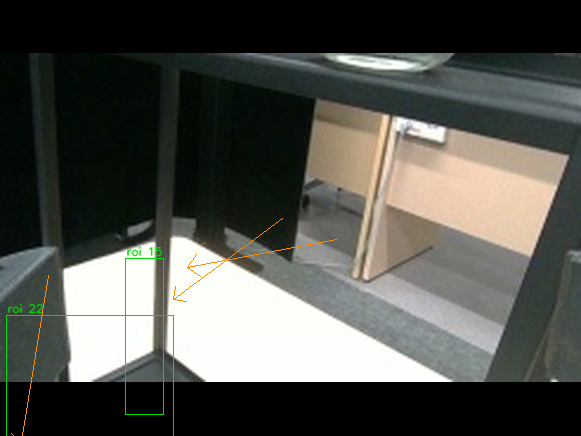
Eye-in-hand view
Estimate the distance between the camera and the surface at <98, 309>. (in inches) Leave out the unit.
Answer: 19.0
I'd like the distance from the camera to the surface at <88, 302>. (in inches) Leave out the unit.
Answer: 19.4
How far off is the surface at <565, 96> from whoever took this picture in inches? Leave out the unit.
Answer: 5.9
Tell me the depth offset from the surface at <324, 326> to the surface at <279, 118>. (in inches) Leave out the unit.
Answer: 38.2
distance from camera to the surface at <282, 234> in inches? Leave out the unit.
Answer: 64.4
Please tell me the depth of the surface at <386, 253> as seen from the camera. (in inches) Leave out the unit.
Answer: 72.9
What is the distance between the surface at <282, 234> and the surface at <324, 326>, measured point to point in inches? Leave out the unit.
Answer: 44.5
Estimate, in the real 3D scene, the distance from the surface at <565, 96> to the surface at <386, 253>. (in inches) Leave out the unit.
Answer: 68.1
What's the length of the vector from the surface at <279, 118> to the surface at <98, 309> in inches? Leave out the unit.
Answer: 42.3
